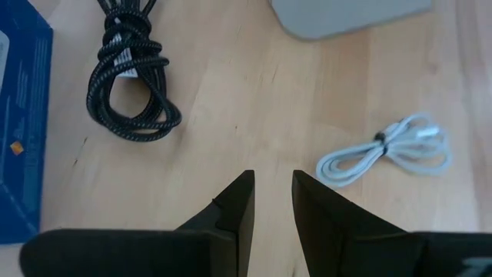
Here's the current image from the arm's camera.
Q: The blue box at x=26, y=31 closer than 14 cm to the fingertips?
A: Nope
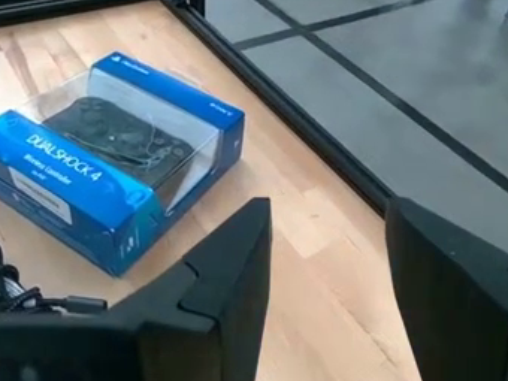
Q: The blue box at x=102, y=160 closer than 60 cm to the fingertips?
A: Yep
